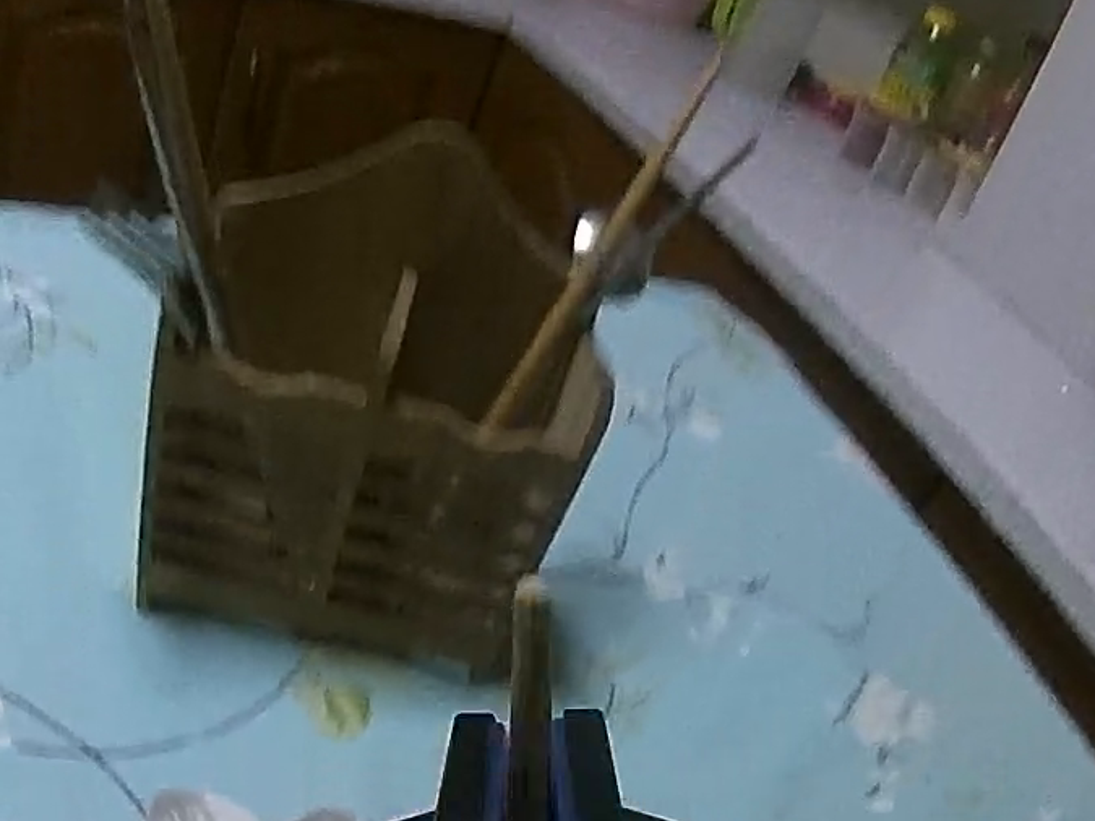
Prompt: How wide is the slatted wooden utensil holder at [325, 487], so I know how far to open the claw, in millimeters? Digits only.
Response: 145

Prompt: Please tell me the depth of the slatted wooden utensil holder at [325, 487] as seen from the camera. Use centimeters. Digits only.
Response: 33.1

